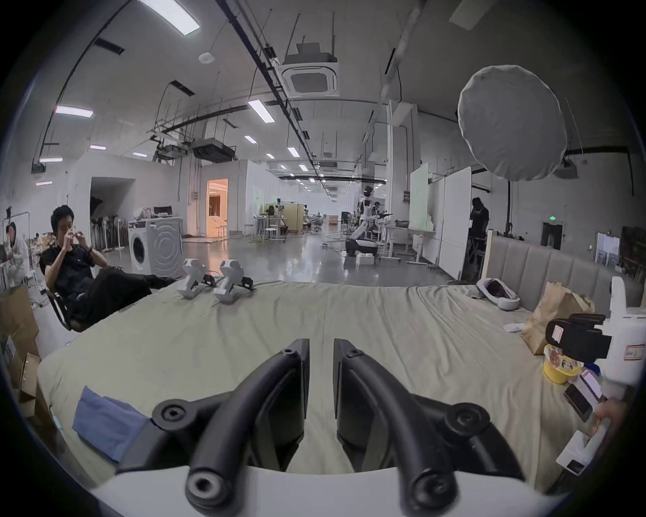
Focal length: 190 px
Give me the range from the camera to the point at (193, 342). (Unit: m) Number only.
0.452

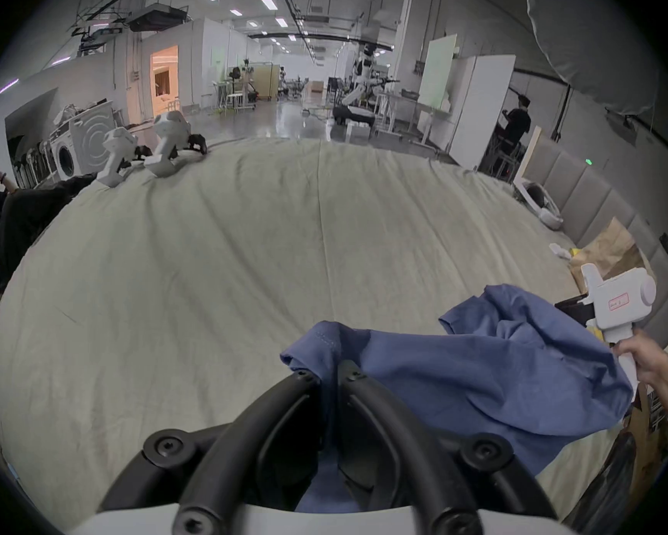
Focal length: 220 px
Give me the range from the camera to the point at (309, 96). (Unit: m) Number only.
4.791

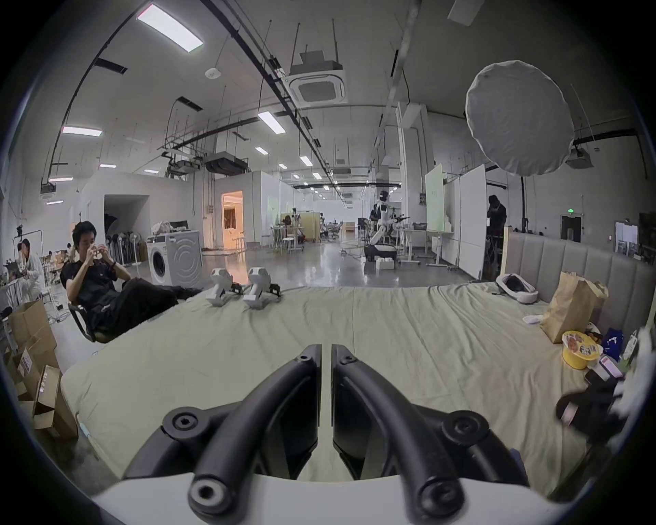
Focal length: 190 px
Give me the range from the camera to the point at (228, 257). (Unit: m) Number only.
5.145

